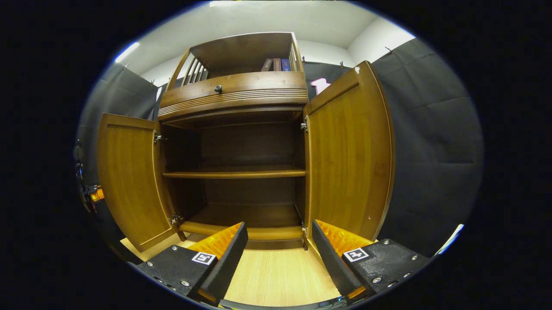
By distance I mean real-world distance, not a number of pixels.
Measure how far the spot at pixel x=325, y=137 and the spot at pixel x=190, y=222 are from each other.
Approximately 28.9 inches.
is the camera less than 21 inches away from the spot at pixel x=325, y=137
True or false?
True
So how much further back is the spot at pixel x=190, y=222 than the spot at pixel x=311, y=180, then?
Just about 4.3 inches.
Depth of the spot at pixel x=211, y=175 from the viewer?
The spot at pixel x=211, y=175 sits about 17.3 inches away.
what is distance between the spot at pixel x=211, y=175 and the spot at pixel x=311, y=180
About 13.2 inches.
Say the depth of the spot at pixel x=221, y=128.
Maybe 31.7 inches.
